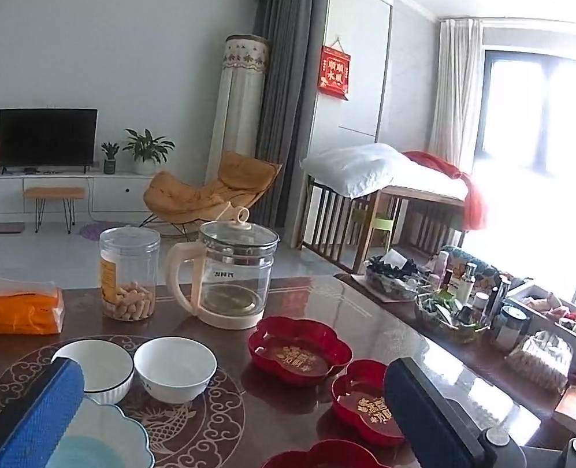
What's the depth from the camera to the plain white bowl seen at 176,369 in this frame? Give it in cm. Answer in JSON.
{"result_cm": 47}
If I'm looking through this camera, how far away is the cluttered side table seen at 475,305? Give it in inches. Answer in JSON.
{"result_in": 41}
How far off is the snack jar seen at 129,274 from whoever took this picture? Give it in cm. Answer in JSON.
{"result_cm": 58}
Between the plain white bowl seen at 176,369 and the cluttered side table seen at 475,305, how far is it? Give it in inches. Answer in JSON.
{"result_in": 39}
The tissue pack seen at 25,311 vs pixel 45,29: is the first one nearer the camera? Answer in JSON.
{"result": true}
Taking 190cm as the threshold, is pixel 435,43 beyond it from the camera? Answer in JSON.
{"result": true}
